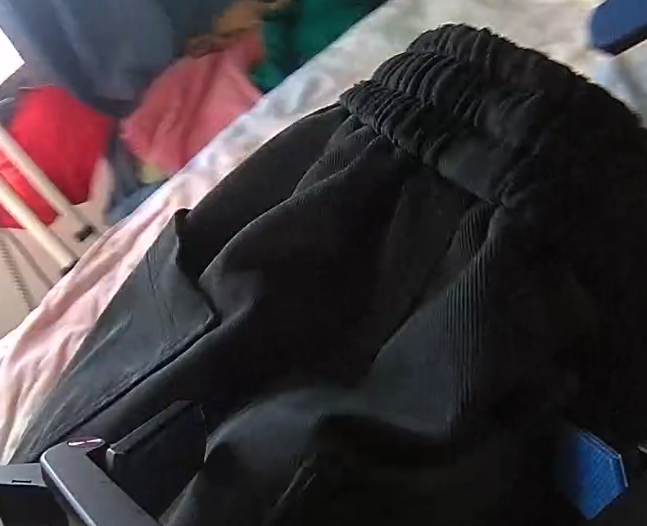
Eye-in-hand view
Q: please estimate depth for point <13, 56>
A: 4.9 feet
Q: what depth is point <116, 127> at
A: 4.9 feet
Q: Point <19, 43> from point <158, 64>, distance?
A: 1.3 feet
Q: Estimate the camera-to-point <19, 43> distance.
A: 4.6 feet
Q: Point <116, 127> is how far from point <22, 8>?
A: 1.4 feet
